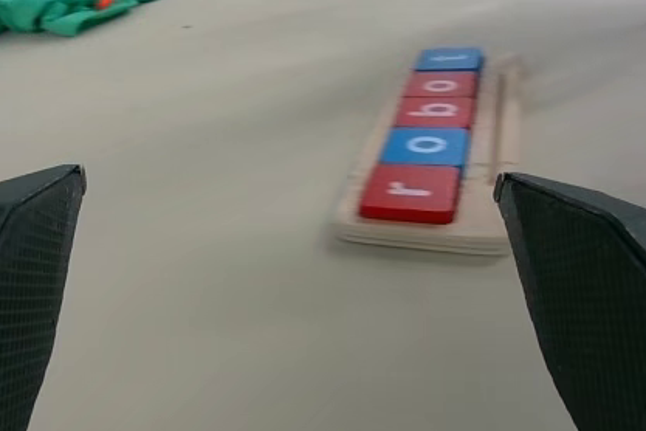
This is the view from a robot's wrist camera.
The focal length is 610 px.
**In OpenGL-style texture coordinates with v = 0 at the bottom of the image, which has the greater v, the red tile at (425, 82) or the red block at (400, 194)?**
the red tile

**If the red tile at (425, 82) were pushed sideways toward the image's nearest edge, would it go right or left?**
right

